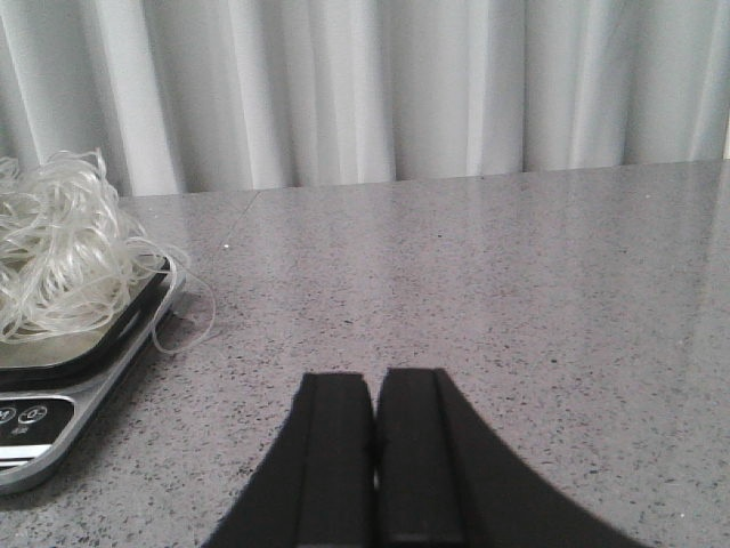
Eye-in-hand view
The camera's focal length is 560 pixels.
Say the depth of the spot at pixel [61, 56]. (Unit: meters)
It's 0.665 m away.
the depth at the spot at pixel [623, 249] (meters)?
About 0.446 m.
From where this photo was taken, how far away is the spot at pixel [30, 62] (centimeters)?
64.8 cm or so.
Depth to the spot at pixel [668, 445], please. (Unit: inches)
It's 9.6 in away.
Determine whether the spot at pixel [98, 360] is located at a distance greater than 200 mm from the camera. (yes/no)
yes
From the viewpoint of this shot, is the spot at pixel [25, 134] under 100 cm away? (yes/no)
yes
